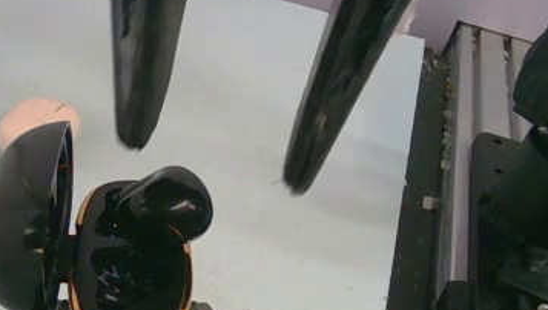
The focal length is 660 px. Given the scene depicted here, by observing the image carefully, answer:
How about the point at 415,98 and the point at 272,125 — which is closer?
the point at 272,125

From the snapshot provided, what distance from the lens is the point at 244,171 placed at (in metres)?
0.445

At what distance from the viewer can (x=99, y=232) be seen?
12.1 centimetres

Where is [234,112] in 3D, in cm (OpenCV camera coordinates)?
(-3.1, -3.0, 49.9)

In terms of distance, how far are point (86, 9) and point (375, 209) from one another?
311 millimetres

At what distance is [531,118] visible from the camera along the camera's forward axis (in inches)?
15.38

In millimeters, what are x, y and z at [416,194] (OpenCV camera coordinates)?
(97, 29, 485)

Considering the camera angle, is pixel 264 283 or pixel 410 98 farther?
pixel 410 98

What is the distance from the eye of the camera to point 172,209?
0.122 m

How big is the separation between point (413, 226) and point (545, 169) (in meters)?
0.087

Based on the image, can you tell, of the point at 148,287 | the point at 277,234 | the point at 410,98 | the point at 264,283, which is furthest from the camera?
the point at 410,98

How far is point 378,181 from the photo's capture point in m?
0.473

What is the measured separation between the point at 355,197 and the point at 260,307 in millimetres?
128

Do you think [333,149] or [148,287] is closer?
[148,287]

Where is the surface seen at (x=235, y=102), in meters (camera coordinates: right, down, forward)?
(-0.031, -0.039, 0.510)

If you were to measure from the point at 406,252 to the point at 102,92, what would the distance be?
239mm

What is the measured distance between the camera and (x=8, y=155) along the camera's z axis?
0.398 ft

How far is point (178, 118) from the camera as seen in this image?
0.475 metres

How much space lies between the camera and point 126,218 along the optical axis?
0.122 meters

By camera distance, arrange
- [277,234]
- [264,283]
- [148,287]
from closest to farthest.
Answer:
[148,287]
[264,283]
[277,234]

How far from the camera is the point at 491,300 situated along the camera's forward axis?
38.5 cm

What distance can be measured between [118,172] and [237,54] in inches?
7.77

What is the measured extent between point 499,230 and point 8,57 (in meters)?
0.363
